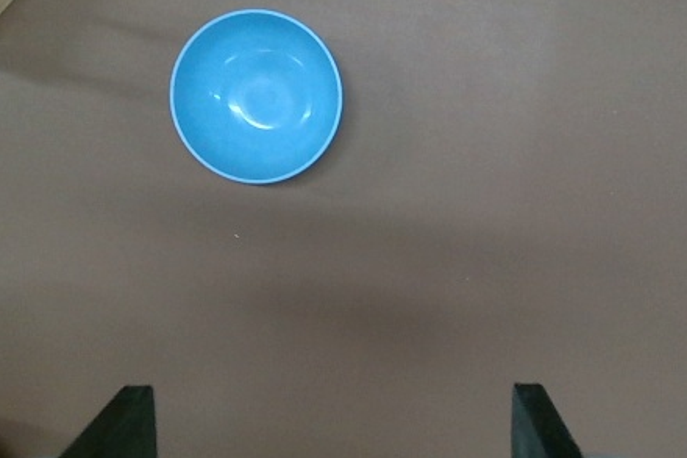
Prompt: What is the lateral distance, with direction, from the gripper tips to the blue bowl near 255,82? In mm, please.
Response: 90 left

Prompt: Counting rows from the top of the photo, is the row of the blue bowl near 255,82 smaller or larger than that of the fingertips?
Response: smaller

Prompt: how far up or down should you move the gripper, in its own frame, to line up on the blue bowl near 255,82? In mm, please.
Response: 104 up

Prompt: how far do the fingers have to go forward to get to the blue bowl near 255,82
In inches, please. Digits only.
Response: 14.0

